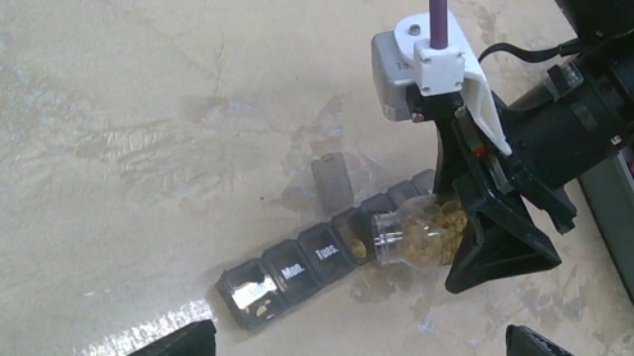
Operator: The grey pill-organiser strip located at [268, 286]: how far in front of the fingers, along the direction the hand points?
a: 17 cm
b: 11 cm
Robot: b
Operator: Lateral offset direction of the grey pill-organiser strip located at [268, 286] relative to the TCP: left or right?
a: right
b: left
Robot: b
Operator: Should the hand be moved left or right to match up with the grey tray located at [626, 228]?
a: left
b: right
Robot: b
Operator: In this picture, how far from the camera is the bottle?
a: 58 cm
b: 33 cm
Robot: b
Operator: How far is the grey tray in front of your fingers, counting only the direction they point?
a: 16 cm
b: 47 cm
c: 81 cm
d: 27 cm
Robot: d
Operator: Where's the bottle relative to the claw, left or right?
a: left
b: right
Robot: b
